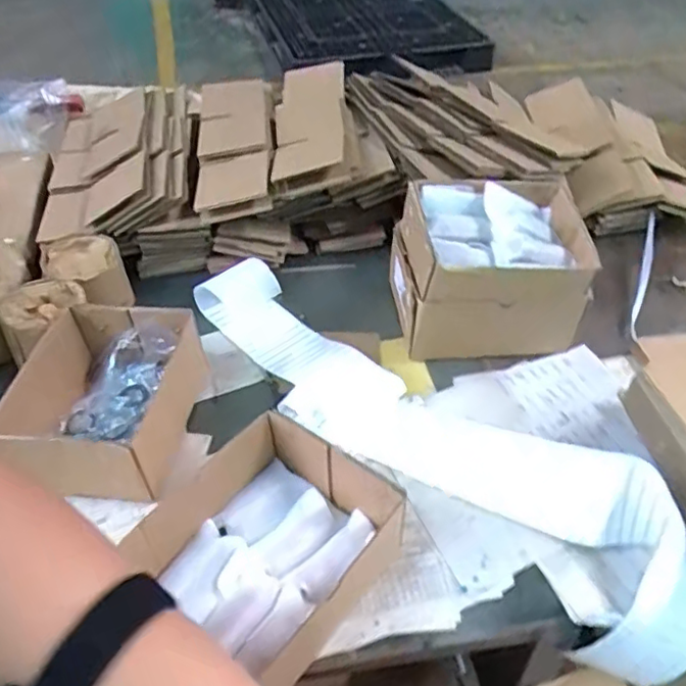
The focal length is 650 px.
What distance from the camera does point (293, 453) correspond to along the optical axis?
594mm

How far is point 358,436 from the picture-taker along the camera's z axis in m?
0.70

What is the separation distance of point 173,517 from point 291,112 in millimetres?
603

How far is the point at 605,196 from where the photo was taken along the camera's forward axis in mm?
880

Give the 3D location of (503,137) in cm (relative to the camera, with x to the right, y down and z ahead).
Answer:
(21.5, -27.5, 87.1)

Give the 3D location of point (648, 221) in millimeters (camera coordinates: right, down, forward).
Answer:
(419, -167, 895)

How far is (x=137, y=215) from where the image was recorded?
812mm

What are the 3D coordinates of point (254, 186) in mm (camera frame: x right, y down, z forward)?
(-117, -207, 863)

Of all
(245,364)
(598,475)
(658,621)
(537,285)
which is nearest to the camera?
(658,621)

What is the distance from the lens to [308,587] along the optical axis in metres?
0.54

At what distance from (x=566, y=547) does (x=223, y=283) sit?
0.50m

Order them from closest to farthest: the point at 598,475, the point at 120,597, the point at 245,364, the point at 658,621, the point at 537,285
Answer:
the point at 120,597, the point at 658,621, the point at 598,475, the point at 537,285, the point at 245,364

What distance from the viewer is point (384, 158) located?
33.22 inches

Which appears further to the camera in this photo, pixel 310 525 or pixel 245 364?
pixel 245 364

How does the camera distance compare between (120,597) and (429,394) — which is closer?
(120,597)

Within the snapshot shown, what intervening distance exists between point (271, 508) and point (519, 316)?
32.8 centimetres

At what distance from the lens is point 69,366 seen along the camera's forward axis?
2.488ft

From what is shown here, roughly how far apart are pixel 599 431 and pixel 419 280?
242 mm

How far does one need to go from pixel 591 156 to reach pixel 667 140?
317 mm

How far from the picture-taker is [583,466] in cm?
58.4

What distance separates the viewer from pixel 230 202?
82.5cm

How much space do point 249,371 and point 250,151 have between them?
296mm

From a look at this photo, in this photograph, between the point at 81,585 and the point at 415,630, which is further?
the point at 415,630
